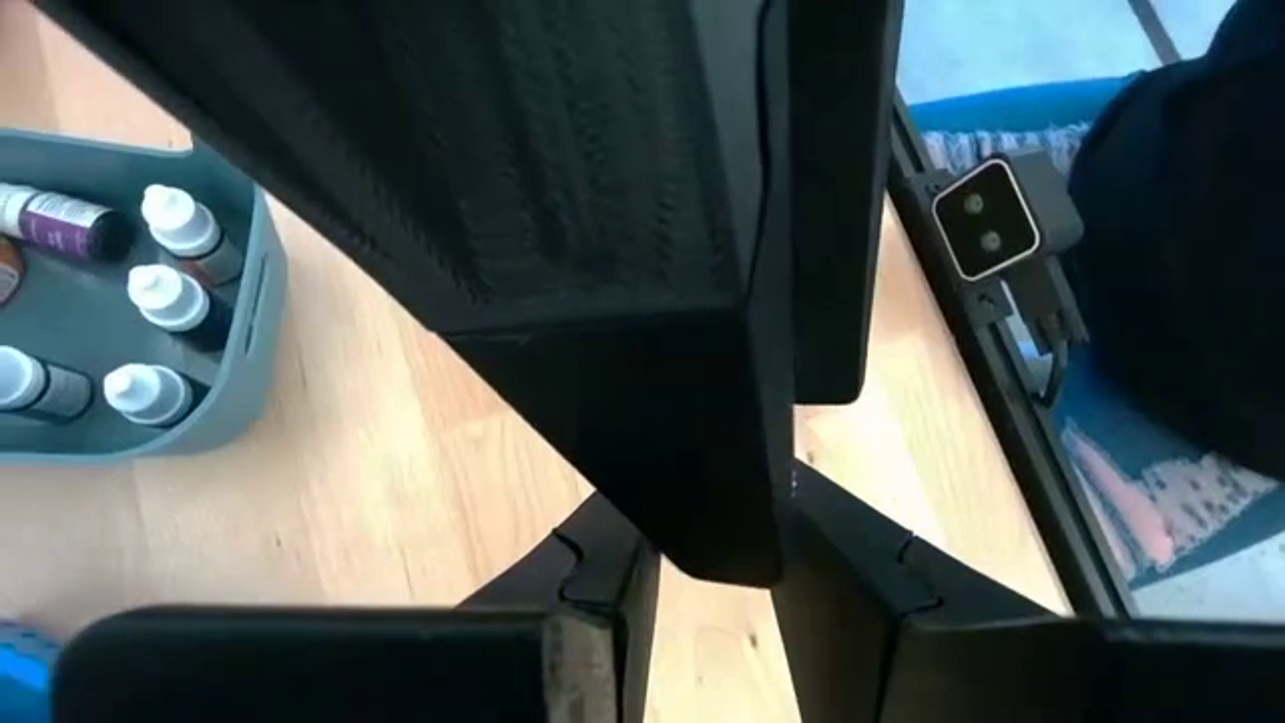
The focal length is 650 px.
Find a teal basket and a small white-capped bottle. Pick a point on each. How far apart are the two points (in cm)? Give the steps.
Teal basket: at (73, 322), depth ≈ 22.9 cm
Small white-capped bottle: at (185, 229), depth ≈ 20.9 cm
Offset in the image plane ≈ 6.1 cm
Depth offset = 22.9 - 20.9 = 2.0 cm
Total distance = √(offset in the image plane² + depth offset²) = √(6.1² + 2.0²) = 6.4 cm
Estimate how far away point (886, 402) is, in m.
0.296
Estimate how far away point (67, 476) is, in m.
0.219
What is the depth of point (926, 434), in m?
0.296
